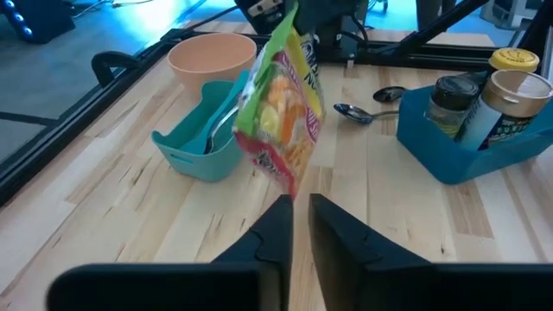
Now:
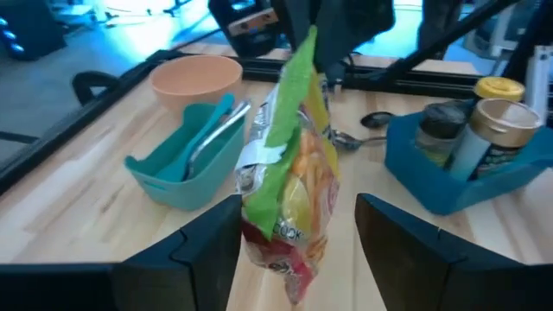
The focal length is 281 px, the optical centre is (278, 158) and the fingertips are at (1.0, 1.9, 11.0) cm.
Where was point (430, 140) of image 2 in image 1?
[442, 112]
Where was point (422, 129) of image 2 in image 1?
[434, 101]
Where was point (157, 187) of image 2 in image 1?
[183, 159]
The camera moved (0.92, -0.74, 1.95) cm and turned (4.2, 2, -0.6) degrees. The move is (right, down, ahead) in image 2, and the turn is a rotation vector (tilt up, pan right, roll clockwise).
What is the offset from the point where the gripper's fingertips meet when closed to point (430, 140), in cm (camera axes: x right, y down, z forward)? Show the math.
Same point in image 1: (442, 112)
Lens distortion: small
With the camera's turn undone = (442, 112) rotated by (-4.2, -2, 0.6) degrees = (428, 135)
Parallax in y = 135 - 140 = -5 px, too small to triangulate
Estimated depth ~ 31.6 cm
Right of the camera ~ 17.3 cm
Down from the camera ~ -2.0 cm
Offset = (right, down, depth) - fingertips = (17.3, -2.0, 31.6) - (1.0, 1.9, 11.0) = (16.3, -3.9, 20.6) cm
Would the fingertips close on that exact spot? no
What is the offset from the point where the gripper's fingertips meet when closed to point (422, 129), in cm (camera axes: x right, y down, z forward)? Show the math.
Same point in image 1: (434, 101)
Lens distortion: small
With the camera's turn undone = (434, 101) rotated by (-4.2, -2, 0.6) degrees = (420, 125)
Parallax in y = 125 - 129 = -4 px, too small to triangulate
Estimated depth ~ 32.0 cm
Right of the camera = (x - centre x) * depth / focal length = (422 - 278) * 32.0 / 281 = 16.4 cm
Down from the camera = (y - centre y) * depth / focal length = (129 - 158) * 32.0 / 281 = -3.3 cm
Offset = (right, down, depth) - fingertips = (16.4, -3.3, 32.0) - (1.0, 1.9, 11.0) = (15.4, -5.2, 21.0) cm
Would the fingertips close on that exact spot? no
